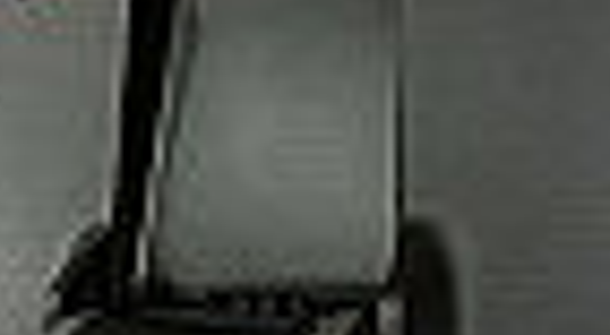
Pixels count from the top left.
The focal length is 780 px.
Seen from the camera, pixel (x=502, y=55) lies at a depth of 410 mm.
The distance between the lens and pixel (x=313, y=167) is 473 mm.
Measured in 3D, the distance from pixel (x=133, y=287) to pixel (x=502, y=73) is 268 mm.
The photo places pixel (x=133, y=287) at a depth of 507 mm.
From where the picture was taken, pixel (x=133, y=133) is about 515 mm away.
From where the picture was taken, pixel (x=38, y=184) is about 528 mm away.
